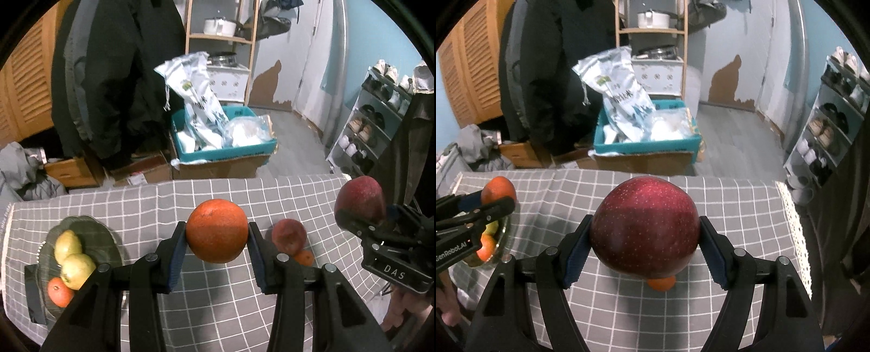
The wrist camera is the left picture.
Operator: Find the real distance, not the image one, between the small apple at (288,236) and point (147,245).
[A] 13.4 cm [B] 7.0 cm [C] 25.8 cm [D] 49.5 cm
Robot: [C] 25.8 cm
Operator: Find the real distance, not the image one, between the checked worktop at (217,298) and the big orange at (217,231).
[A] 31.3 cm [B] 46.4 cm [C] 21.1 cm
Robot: [C] 21.1 cm
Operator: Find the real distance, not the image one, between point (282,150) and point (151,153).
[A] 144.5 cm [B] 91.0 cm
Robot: [B] 91.0 cm
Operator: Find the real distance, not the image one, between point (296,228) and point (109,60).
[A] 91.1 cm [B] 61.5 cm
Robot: [B] 61.5 cm
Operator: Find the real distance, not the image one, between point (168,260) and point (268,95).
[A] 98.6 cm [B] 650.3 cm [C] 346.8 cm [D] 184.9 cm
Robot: [D] 184.9 cm
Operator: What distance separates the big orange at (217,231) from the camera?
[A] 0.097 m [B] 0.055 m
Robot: [A] 0.097 m
